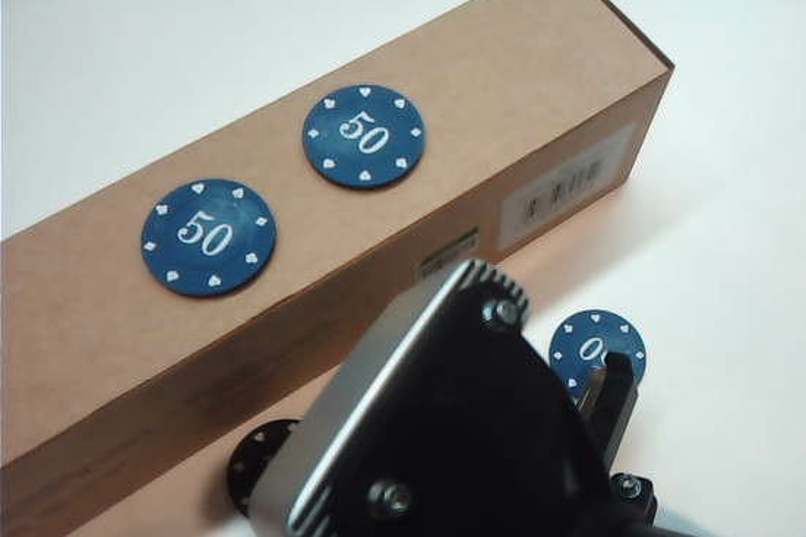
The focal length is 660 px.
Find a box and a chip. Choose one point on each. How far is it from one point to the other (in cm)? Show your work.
Box: at (534, 87), depth: about 22.6 cm
Chip: at (362, 132), depth: about 21.4 cm
Difference across the image: about 6.0 cm
Depth difference = 22.6 - 21.4 = 1.2 cm
Total distance = sqrt(difference across the image^2 + depth difference^2) = sqrt(6.0^2 + 1.2^2) = 6.1 cm
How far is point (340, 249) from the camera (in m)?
0.203
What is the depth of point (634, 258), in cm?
28.1
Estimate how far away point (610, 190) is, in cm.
29.2
